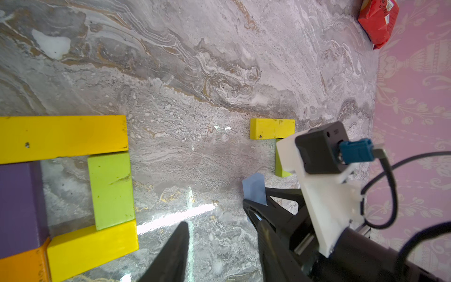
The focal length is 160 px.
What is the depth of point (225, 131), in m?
0.214
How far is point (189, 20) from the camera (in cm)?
17.7
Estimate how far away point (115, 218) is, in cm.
14.1
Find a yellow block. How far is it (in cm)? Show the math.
Location: (36, 138)
Edges: (63, 116), (64, 156)
Apparent size = √((64 - 63)² + (156 - 116)²) = 40 px
Physical size ≈ 2.8 cm
Depth = focal length · physical size / apparent size = 160 · 2.8 / 40 = 11.2 cm
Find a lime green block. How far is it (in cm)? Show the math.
Location: (110, 172)
Edges: (107, 153), (116, 224)
Apparent size = √((116 - 107)² + (224 - 153)²) = 72 px
Physical size ≈ 6.1 cm
Depth = focal length · physical size / apparent size = 160 · 6.1 / 72 = 13.6 cm
